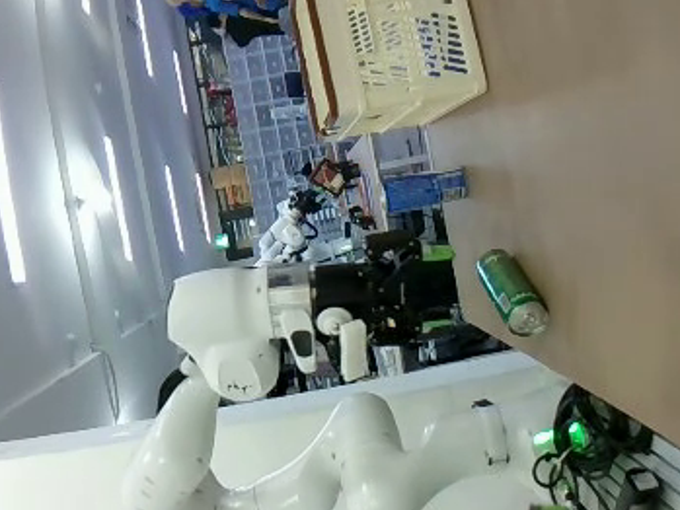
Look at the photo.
Q: Could you work out the distance between the spot at pixel column 205, row 292 and the Shopping basket at column 394, row 10 in m? A rough figure will do.
A: Approx. 0.4 m
Q: Is the Shopping basket at column 394, row 10 farther from the camera than the spot at pixel column 240, row 191, or is it the other way around?
A: The spot at pixel column 240, row 191
Q: How far apart are the spot at pixel column 554, row 273 and the spot at pixel column 240, row 191 in real space, point to point in m? A rough figure will do.
A: Approx. 6.0 m
Q: What distance is the spot at pixel column 78, row 187 from the camera at in m? A rough figure will do.
A: Approx. 3.8 m
Q: Is the spot at pixel column 178, row 166 nearer to the camera than the spot at pixel column 205, row 292, or the other way round?
A: The spot at pixel column 205, row 292
Q: Is the spot at pixel column 554, row 273 farther from the camera than the spot at pixel column 193, row 80?
A: No
